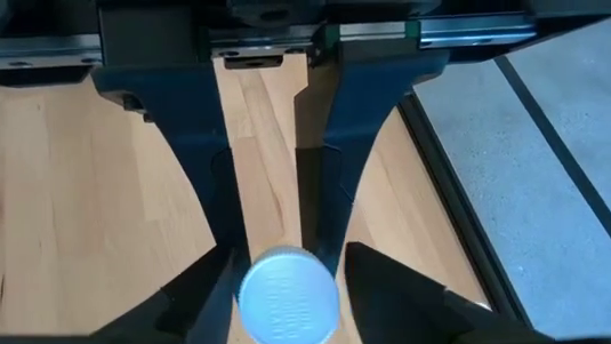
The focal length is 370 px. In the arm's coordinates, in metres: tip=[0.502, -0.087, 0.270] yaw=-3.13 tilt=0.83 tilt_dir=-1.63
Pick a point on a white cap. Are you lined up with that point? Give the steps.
White cap: pixel (286, 303)
Spot straight below the gripper: (288, 266)
Offset right in the picture ≈ -0.003 m
Offset up in the picture ≈ -0.014 m
Picture right, in the arm's axes = (cos(yaw), sin(yaw)) = (cos(-3.13), sin(-3.13)) = (-1.000, -0.012)
Picture up, in the arm's axes = (-sin(yaw), cos(yaw)) = (0.012, -1.000)
Move = offset right × picture right + offset up × picture up = -0.003 × (-1.000, -0.012) + (-0.014) × (0.012, -1.000) = (0.003, 0.014) m
New position = tip + move = (0.502, -0.087) + (0.003, 0.014) = (0.505, -0.073) m
Length of the move = √(0.003² + 0.014²) = 0.014 m
Lined up (within 0.02 m)? 0.014 < 0.02, so yes
